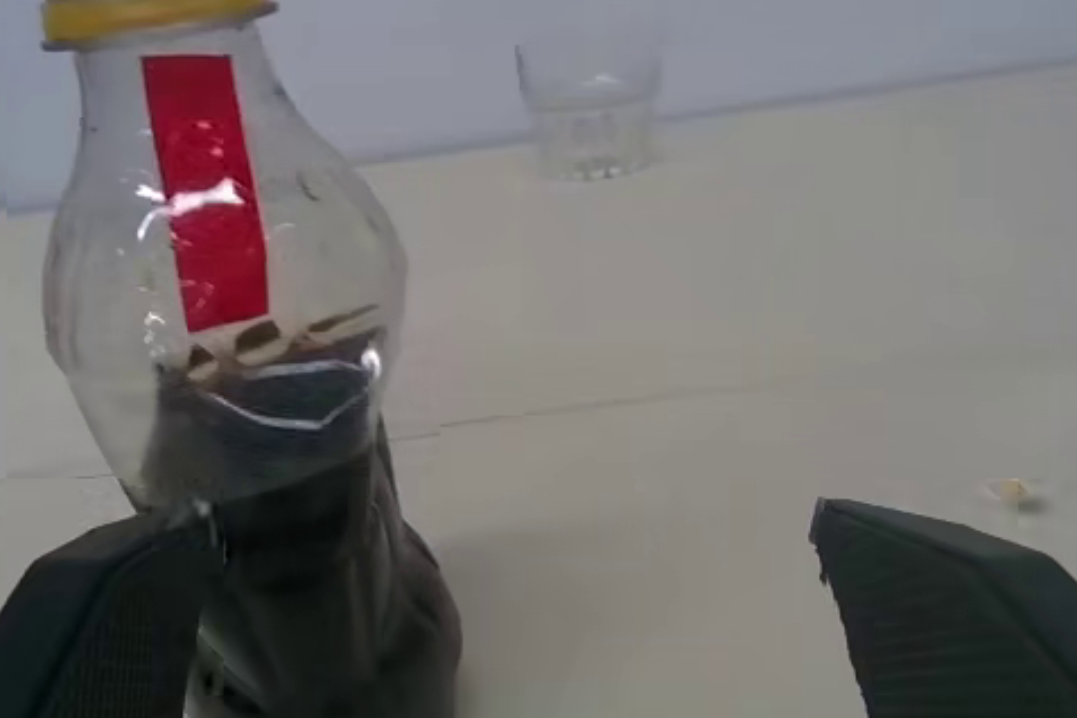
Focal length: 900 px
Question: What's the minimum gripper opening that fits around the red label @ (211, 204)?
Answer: 1.2 centimeters

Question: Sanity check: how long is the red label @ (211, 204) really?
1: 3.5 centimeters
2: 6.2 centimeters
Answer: 1

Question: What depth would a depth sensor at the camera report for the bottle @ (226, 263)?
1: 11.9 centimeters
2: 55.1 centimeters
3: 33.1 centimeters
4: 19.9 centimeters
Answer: 1

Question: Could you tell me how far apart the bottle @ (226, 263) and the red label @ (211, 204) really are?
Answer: 0.8 centimeters

